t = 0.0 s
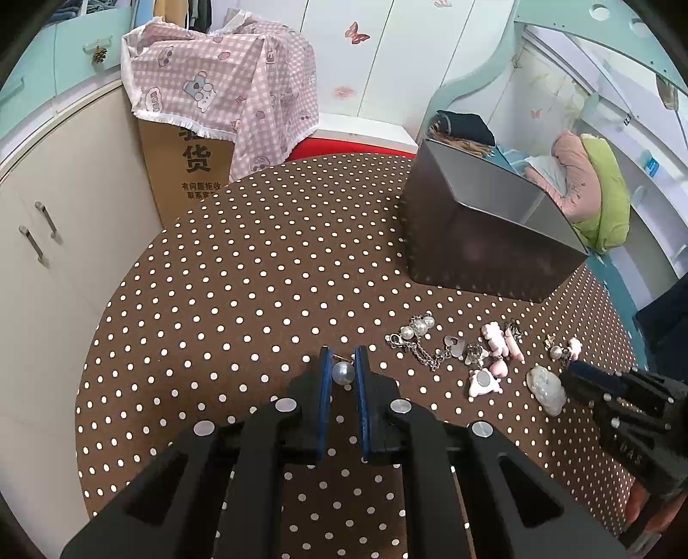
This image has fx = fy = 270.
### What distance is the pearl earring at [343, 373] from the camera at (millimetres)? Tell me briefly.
Approximately 124 mm.

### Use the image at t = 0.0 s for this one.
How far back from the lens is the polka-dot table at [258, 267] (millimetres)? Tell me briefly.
162 mm.

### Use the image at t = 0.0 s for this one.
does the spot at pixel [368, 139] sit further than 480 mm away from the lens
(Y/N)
Y

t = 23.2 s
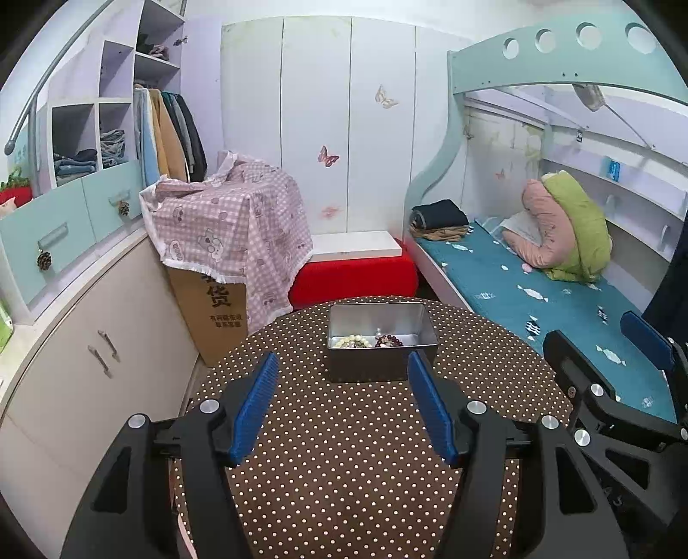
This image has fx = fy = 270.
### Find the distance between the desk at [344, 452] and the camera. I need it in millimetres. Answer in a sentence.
I'd say 266 mm.

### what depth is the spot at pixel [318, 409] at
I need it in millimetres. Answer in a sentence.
I'd estimate 316 mm.

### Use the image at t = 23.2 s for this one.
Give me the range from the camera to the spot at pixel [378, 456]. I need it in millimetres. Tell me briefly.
259 mm.

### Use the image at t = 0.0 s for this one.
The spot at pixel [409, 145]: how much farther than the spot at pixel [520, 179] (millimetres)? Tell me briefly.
955 mm behind.

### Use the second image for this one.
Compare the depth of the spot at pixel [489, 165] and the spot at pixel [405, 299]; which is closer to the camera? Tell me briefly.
The spot at pixel [405, 299], it seems.

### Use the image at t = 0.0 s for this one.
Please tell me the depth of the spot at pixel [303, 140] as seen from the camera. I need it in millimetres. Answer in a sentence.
Its depth is about 1050 mm.

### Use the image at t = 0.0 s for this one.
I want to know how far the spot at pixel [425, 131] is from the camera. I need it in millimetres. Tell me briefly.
1292 mm from the camera.

